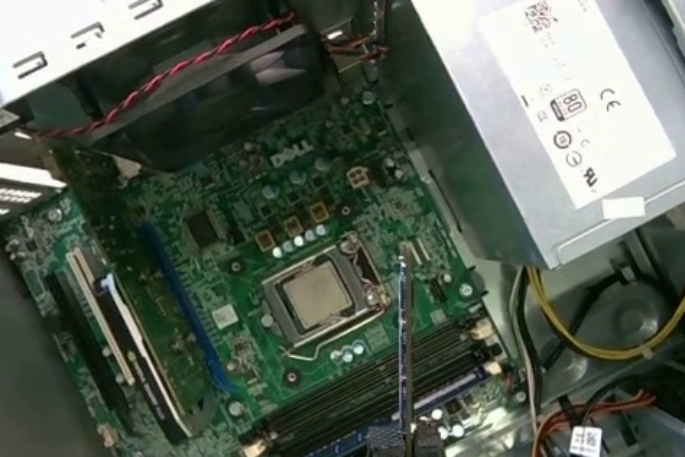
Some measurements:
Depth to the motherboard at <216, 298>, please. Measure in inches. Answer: 13.7
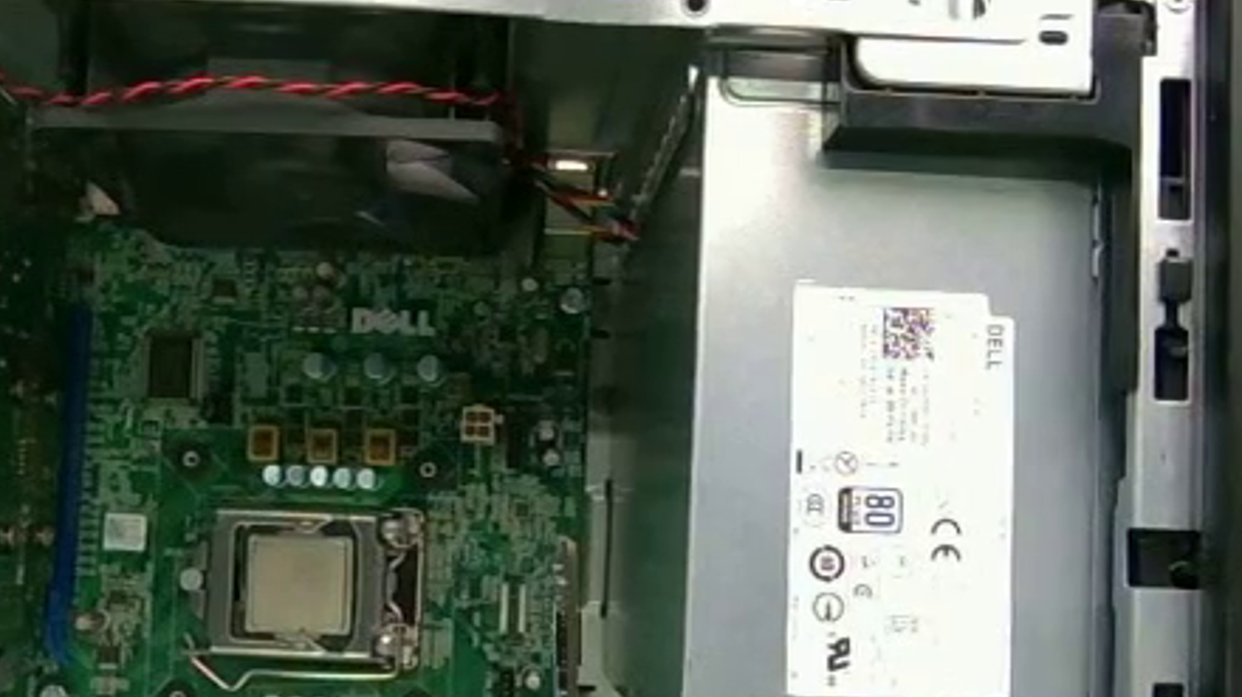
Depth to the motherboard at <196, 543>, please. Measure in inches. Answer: 13.8
